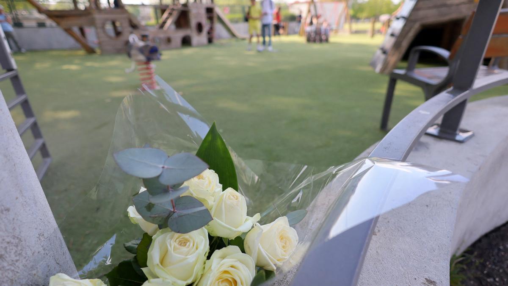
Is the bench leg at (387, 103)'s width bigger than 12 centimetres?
no
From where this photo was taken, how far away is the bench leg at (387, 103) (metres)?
2.924 metres
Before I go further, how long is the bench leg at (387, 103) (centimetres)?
42.8 centimetres
